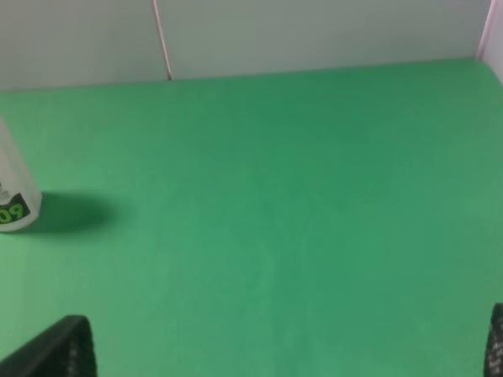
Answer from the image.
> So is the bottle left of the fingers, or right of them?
left
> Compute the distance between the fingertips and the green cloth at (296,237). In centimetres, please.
35.7 centimetres
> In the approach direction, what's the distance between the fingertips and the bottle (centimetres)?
33.4 centimetres
